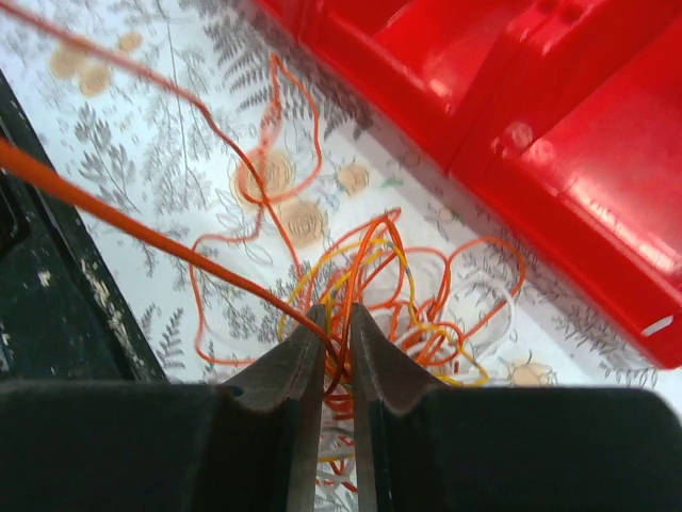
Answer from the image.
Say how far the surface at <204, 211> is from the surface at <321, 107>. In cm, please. 9.8 cm
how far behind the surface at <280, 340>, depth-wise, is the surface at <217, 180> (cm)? 15.8 cm
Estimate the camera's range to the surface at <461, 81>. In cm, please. 23.9 cm
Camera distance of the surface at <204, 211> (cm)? 26.1 cm
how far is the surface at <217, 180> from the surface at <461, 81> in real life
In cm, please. 15.8 cm
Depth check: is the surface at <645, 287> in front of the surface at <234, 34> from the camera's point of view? Yes
